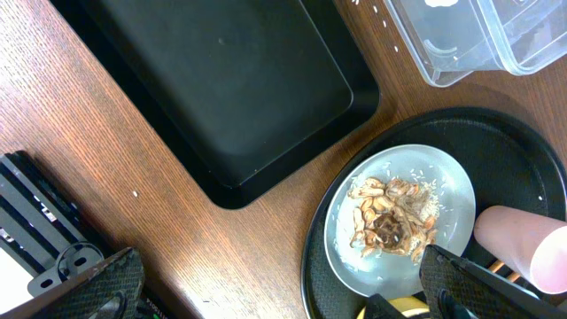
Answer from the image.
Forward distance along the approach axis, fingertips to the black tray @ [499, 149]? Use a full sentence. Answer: The fingertips would draw even with the black tray @ [499, 149] after a forward move of 25.2 cm.
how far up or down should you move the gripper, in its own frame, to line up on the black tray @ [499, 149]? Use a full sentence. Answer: In the end effector's frame, the vertical correction needed to align with the black tray @ [499, 149] is 7.0 cm down.
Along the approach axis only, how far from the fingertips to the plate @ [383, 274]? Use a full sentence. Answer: Measured along the approach axis, the fingertips are short of the plate @ [383, 274] by 18.5 cm.
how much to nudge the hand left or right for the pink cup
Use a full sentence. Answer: The sideways correction needed to align the end effector with the pink cup is 25.4 cm to the right.
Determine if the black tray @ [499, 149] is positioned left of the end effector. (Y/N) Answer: N
